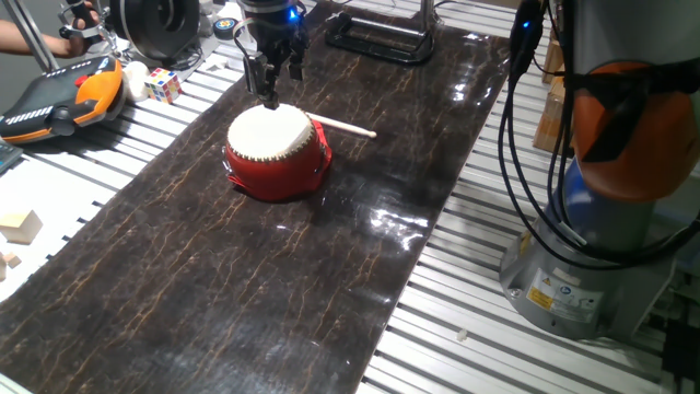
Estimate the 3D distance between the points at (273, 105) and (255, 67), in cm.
8.7
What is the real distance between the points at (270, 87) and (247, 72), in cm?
4.5
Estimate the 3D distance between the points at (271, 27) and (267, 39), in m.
0.021
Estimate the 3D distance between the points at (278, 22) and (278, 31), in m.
0.013
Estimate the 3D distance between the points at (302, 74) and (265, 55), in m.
0.122
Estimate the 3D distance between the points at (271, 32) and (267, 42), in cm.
1.8
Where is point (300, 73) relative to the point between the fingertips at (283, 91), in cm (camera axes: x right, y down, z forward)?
2.6, -3.3, 1.4
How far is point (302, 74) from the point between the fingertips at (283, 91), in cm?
4.6
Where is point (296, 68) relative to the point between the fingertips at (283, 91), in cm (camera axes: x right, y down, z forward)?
2.1, -4.1, 0.8
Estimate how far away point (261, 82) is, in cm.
75.1
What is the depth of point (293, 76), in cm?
86.8
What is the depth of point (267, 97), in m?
0.789
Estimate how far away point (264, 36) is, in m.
0.727
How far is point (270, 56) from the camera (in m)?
0.753
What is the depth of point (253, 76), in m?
0.745
